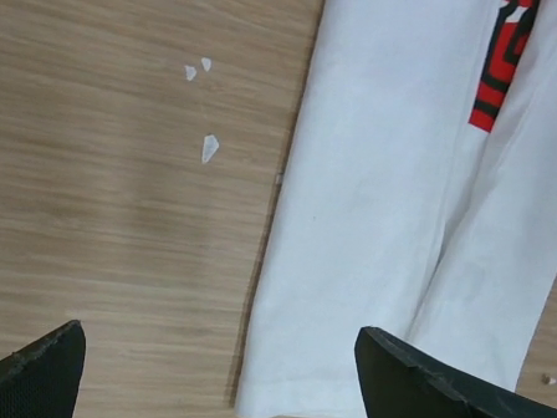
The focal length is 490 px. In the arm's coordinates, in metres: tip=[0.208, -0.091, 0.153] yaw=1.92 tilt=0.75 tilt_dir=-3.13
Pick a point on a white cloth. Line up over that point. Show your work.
White cloth: at (423, 227)
Going straight down, the gripper lands at: (151, 268)
Error right in the picture ~ 0.185 m
Error up in the picture ~ 0.022 m
Picture right, in the arm's axes = (cos(yaw), sin(yaw)) = (cos(1.92), sin(1.92)) = (-0.342, 0.940)
Picture up, in the arm's axes = (-sin(yaw), cos(yaw)) = (-0.940, -0.342)
Move = error right * picture right + error up * picture up = 0.185 * (-0.342, 0.940) + 0.022 * (-0.940, -0.342) = (-0.084, 0.166) m
New position = tip + move = (0.208, -0.091) + (-0.084, 0.166) = (0.124, 0.075) m
Length of the move = sqrt((-0.084)**2 + 0.166**2) = 0.186 m
Lined up before moving (within 0.02 m)? 0.186 >= 0.02, so no
